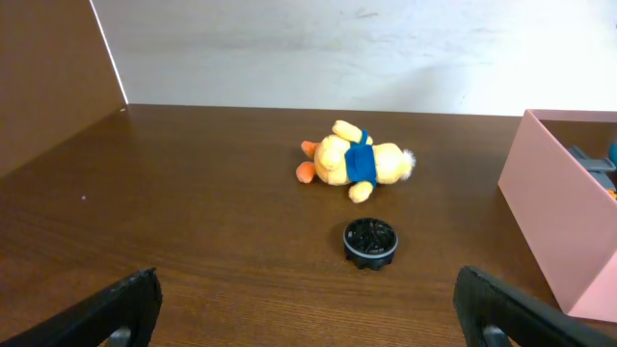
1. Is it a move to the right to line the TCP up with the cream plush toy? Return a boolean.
true
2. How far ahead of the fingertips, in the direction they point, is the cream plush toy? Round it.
Roughly 28 cm.
